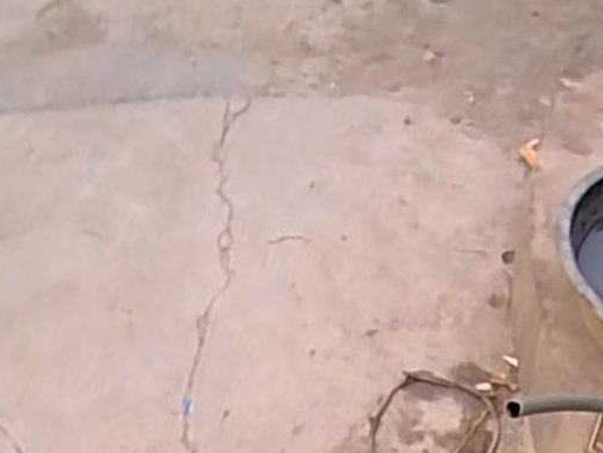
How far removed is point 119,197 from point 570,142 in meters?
1.056

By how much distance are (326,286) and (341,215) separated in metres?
0.191

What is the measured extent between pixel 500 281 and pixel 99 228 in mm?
923

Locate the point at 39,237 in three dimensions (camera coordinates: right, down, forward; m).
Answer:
(-0.578, 0.024, 1.852)

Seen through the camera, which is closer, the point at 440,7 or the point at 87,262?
the point at 87,262

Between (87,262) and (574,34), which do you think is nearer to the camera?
(87,262)

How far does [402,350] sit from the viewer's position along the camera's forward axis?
1727 millimetres

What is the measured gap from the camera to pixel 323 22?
7.992 feet

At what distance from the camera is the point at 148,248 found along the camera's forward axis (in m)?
1.891

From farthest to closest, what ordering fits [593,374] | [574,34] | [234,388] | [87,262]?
1. [574,34]
2. [87,262]
3. [234,388]
4. [593,374]

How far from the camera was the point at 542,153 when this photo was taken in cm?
146.6

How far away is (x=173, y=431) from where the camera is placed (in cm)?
159.1

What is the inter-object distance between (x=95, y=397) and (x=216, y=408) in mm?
238

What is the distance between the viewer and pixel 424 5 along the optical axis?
8.049 ft

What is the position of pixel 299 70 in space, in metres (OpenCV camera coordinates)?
(-0.006, -0.435, 2.315)

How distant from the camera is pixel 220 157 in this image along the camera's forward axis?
6.817ft

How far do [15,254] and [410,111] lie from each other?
1060mm

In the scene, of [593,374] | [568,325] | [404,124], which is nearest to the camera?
[593,374]

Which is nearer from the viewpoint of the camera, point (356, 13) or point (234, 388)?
point (234, 388)

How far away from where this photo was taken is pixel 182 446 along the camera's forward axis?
156.0 centimetres

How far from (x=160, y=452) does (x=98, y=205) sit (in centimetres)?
65.4

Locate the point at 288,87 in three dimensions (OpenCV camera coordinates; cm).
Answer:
(-3.5, -37.8, 226.8)

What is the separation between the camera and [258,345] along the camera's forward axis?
5.653 ft
